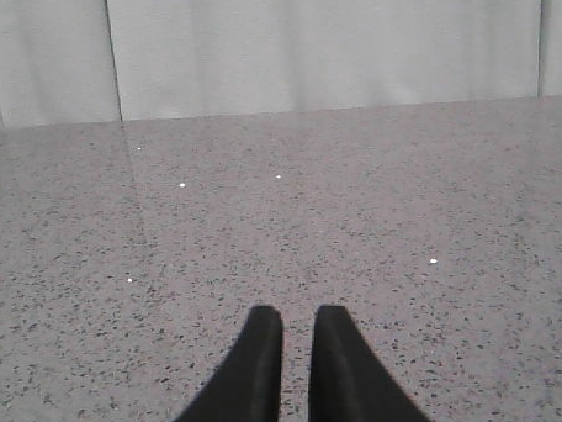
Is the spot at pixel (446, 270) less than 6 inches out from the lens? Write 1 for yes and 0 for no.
0
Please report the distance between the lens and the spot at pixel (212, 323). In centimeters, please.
Approximately 29.3 centimeters
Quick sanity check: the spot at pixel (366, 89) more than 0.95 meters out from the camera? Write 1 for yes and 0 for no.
0
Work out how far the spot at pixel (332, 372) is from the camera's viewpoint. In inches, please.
Approximately 3.5 inches
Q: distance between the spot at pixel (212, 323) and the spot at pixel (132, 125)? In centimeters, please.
Approximately 36.1 centimeters
